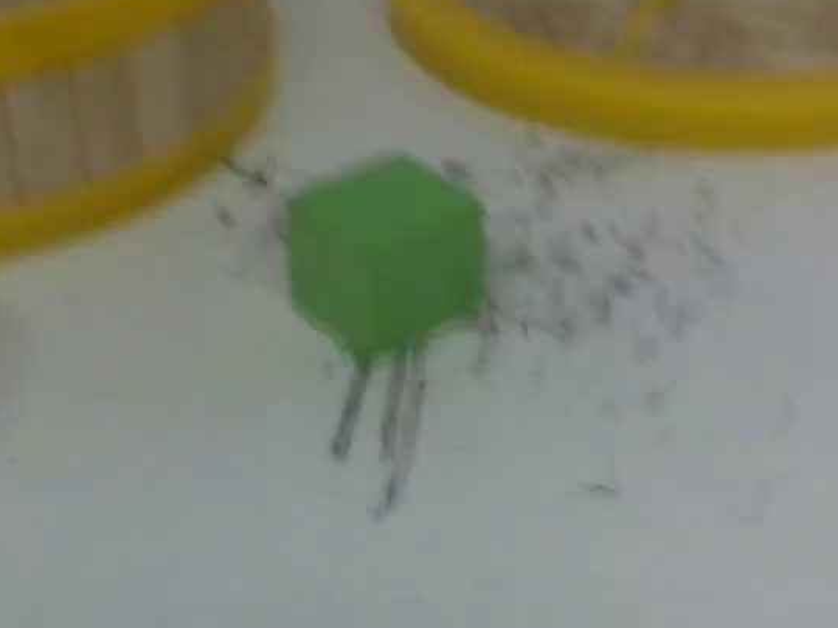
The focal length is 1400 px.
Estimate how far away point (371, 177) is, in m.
0.333
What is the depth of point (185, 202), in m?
0.389
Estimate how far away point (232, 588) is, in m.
0.282
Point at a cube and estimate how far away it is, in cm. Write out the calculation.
Location: (388, 245)
Edge pixels: (292, 291), (483, 218)
Span in the image = sqrt((483 - 292)^2 + (291 - 218)^2) = 204 px
Physical span ≈ 4.9 cm
Distance from the camera = focal length * physical span / span in the image = 1400 * 4.9 / 204 = 33.6 cm
